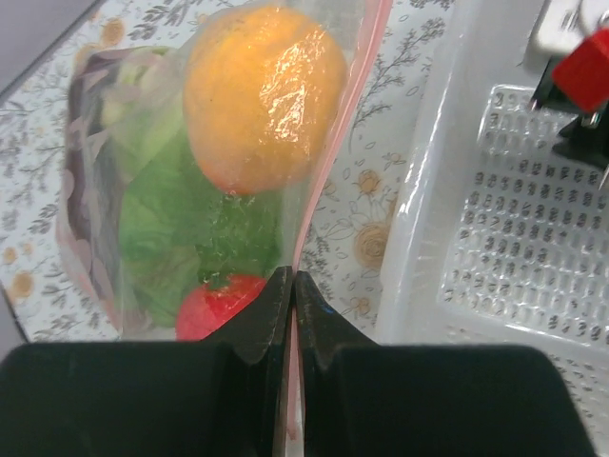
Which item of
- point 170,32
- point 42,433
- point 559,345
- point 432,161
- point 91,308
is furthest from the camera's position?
point 91,308

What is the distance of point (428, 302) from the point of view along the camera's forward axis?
0.306 m

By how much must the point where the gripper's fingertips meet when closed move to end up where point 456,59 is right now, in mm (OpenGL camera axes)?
(94, 118, -65)

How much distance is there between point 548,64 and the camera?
0.432 ft

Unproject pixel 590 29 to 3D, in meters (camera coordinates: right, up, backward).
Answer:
(0.100, 0.069, -0.126)

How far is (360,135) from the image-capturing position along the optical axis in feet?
1.053

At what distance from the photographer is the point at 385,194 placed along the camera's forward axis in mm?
316

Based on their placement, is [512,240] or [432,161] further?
[512,240]

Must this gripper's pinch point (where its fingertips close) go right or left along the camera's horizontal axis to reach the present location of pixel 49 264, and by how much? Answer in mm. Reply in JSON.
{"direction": "left", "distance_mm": 272}

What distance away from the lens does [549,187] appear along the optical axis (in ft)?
0.933

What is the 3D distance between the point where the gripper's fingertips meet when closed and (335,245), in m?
0.181

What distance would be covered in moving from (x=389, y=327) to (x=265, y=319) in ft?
0.472

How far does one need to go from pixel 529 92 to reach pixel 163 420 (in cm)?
34.5

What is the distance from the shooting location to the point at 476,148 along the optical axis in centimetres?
29.8

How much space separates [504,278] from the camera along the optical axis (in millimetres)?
292

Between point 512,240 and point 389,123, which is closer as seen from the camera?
point 512,240

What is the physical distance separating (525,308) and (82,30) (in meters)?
0.505

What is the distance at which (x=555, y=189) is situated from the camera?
11.15 inches

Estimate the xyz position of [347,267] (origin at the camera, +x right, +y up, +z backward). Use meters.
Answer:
(0.044, -0.030, -0.324)

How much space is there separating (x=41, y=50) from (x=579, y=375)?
2.001ft

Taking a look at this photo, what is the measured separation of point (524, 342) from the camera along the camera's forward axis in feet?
0.946

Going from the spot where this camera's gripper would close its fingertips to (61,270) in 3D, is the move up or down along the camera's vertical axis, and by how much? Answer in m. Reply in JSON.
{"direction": "down", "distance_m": 0.024}

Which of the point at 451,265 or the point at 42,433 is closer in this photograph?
the point at 42,433

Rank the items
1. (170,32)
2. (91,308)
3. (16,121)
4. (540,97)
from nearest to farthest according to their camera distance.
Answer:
(540,97) → (170,32) → (91,308) → (16,121)

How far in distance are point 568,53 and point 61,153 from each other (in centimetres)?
44.6

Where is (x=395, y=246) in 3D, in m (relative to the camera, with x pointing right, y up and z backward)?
(0.056, -0.008, -0.214)

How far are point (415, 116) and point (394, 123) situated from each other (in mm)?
18
